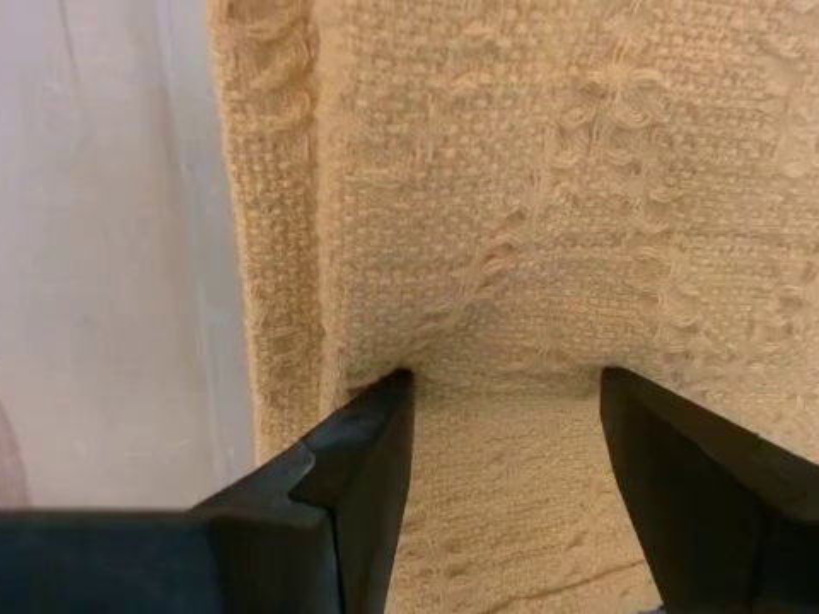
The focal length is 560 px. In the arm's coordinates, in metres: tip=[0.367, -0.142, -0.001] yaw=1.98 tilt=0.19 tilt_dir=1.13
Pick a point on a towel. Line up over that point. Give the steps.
Towel: pixel (493, 369)
Spot straight below the gripper: (500, 389)
Gap right in the picture ≈ -0.001 m
Gap up in the picture ≈ 0.005 m
Picture right, in the arm's axes = (cos(yaw), sin(yaw)) = (cos(1.98), sin(1.98)) = (-0.398, 0.917)
Picture up, in the arm's axes = (-sin(yaw), cos(yaw)) = (-0.917, -0.398)
Move = gap right * picture right + gap up * picture up = -0.001 * (-0.398, 0.917) + 0.005 * (-0.917, -0.398) = (-0.004, -0.003) m
Target = tip + move = (0.367, -0.142) + (-0.004, -0.003) = (0.363, -0.145) m
Length of the move = sqrt((-0.004)^2 + (-0.003)^2) = 0.005 m
Lined up to begin with (within 0.02 m)? 0.005 < 0.02, so yes
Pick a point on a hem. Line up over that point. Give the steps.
Hem: pixel (275, 256)
Spot straight below the gripper: (500, 389)
Gap right in the picture ≈ -0.040 m
Gap up in the picture ≈ 0.031 m
Picture right, in the arm's axes = (cos(yaw), sin(yaw)) = (cos(1.98), sin(1.98)) = (-0.398, 0.917)
Picture up, in the arm's axes = (-sin(yaw), cos(yaw)) = (-0.917, -0.398)
Move = gap right * picture right + gap up * picture up = -0.040 * (-0.398, 0.917) + 0.031 * (-0.917, -0.398) = (-0.013, -0.049) m
Target = tip + move = (0.367, -0.142) + (-0.013, -0.049) = (0.354, -0.191) m
Length of the move = sqrt((-0.013)^2 + (-0.049)^2) = 0.051 m
Lined up to begin with (within 0.02 m)? 0.051 >= 0.02, so no
